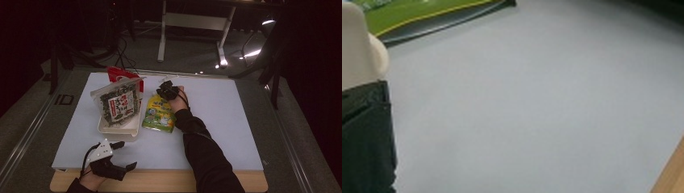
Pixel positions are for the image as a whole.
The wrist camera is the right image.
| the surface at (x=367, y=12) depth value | 23.3 centimetres |
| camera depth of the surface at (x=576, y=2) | 30.6 centimetres |
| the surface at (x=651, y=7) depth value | 31.4 centimetres |
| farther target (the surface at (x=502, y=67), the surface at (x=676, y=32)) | the surface at (x=676, y=32) |
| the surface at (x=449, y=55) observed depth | 24.2 centimetres |
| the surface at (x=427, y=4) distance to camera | 24.7 centimetres |
